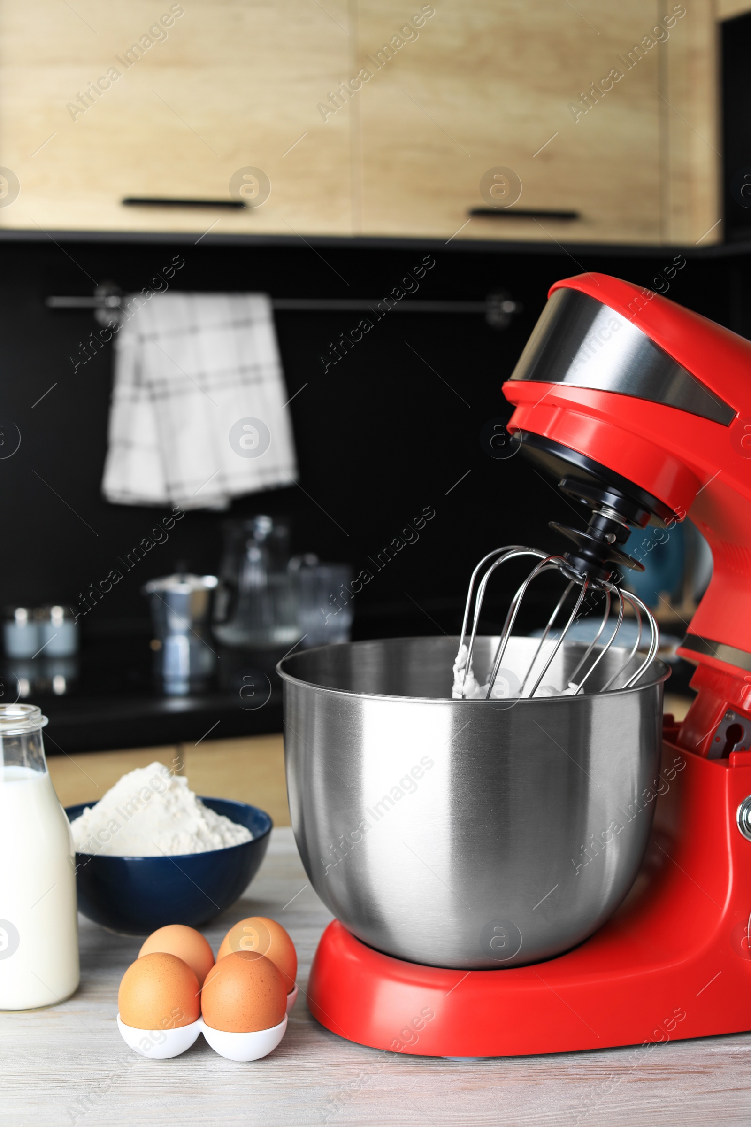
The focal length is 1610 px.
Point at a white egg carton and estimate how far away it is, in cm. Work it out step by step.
Location: (214, 1038)
Edge pixels: (124, 1040), (284, 1034)
Apparent size = √((284 − 124)² + (1040 − 1034)²) = 160 px
Actual size ≈ 9.2 cm
Distance from the camera = focal length × actual size / apparent size = 1610 × 9.2 / 160 = 92.6 cm
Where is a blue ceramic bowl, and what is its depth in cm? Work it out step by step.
Location: (171, 878)
Edge pixels: (79, 905), (266, 849)
Apparent size = √((266 − 79)² + (905 − 849)²) = 195 px
Actual size ≈ 13.0 cm
Distance from the camera = focal length × actual size / apparent size = 1610 × 13.0 / 195 = 107.3 cm
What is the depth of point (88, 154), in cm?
204.9
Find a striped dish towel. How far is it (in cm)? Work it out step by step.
Location: (198, 404)
Edge pixels: (185, 507), (212, 296)
Apparent size = √((212 − 185)² + (507 − 296)²) = 213 px
Actual size ≈ 31.2 cm
Distance from the camera = focal length × actual size / apparent size = 1610 × 31.2 / 213 = 235.8 cm
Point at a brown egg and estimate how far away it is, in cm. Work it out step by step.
Location: (243, 994)
Edge pixels: (201, 1007), (283, 981)
Apparent size = √((283 − 201)² + (1007 − 981)²) = 86 px
Actual size ≈ 4.9 cm
Distance from the camera = focal length × actual size / apparent size = 1610 × 4.9 / 86 = 91.7 cm
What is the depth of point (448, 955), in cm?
94.1
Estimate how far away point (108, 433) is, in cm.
237.3
